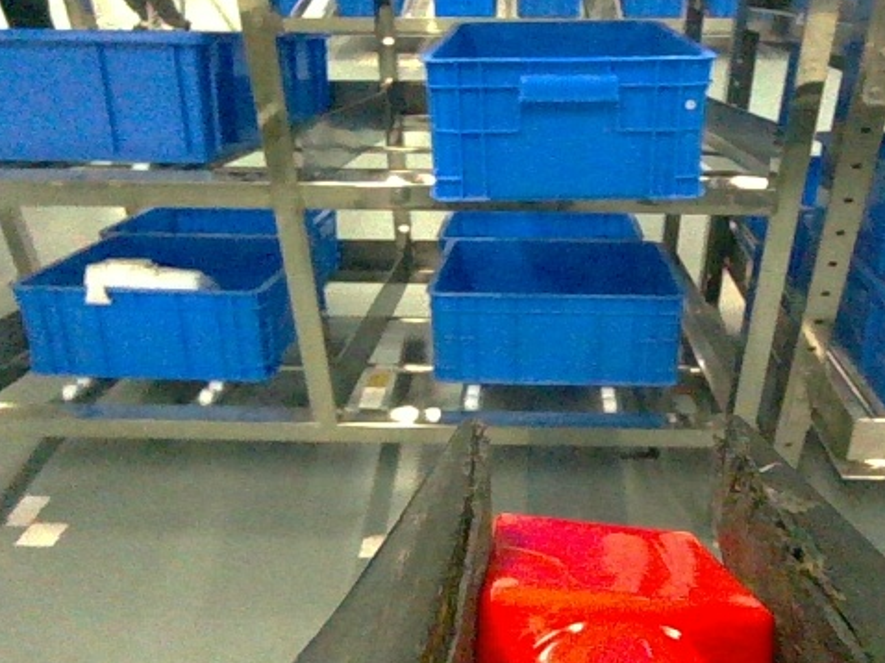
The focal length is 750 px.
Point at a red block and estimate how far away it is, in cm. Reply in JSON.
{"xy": [619, 613], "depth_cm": 7.4}
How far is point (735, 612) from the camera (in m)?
0.074
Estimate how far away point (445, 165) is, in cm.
85.5
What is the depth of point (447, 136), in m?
0.836
